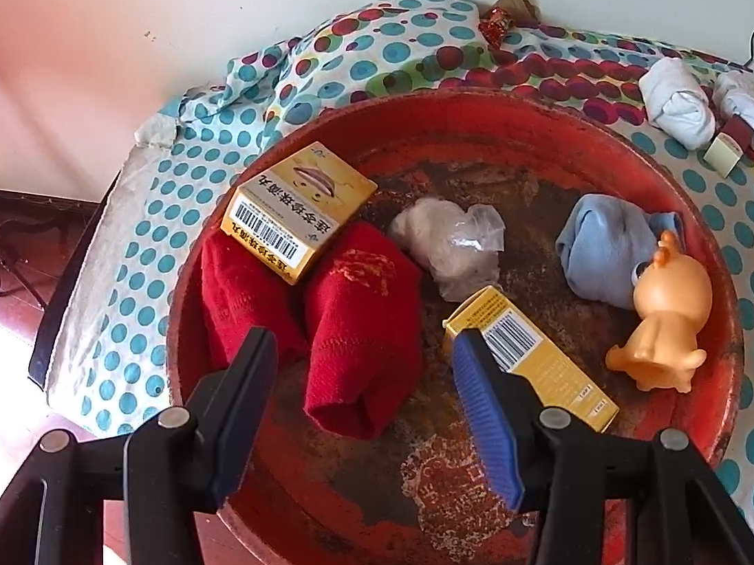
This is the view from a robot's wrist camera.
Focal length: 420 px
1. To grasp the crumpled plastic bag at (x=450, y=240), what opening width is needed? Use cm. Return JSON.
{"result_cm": 6.5}
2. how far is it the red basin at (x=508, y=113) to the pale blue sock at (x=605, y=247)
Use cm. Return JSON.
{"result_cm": 12.6}
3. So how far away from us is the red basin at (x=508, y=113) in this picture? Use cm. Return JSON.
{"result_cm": 28.3}
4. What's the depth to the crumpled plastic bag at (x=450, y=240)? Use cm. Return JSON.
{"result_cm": 21.8}
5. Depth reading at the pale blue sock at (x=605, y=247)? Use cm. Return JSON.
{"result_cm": 20.2}
